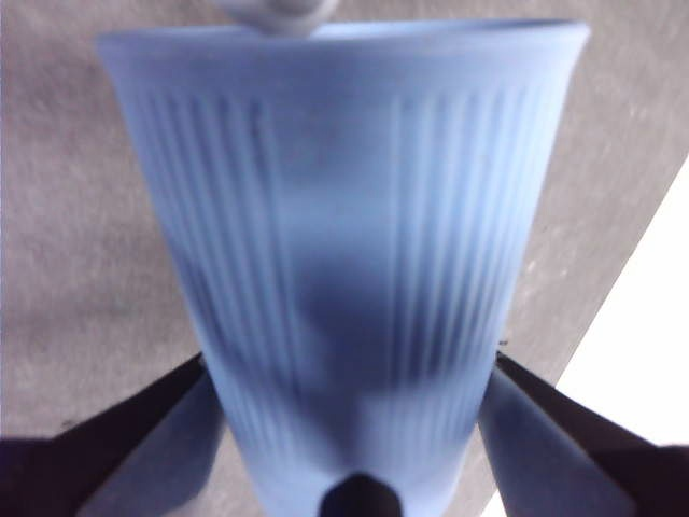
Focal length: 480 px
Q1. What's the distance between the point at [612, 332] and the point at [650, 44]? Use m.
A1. About 0.398 m.

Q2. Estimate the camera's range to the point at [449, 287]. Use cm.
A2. About 7.3 cm.

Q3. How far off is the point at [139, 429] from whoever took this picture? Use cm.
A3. The camera is 8.4 cm from the point at [139, 429].

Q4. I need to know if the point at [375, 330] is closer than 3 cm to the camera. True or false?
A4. false

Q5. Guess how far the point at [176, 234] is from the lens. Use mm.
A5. Close to 74 mm.

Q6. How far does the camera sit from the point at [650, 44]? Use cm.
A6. Looks like 38.4 cm.

